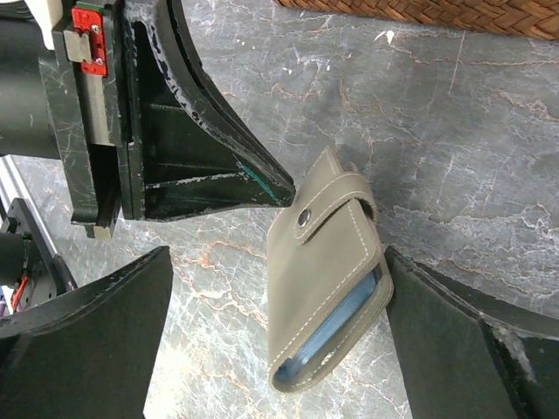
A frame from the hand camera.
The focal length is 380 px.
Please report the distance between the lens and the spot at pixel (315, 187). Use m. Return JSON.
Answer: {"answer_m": 0.187}
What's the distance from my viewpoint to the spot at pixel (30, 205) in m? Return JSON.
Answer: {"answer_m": 0.496}
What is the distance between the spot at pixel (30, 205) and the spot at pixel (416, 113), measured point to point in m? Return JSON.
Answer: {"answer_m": 0.499}
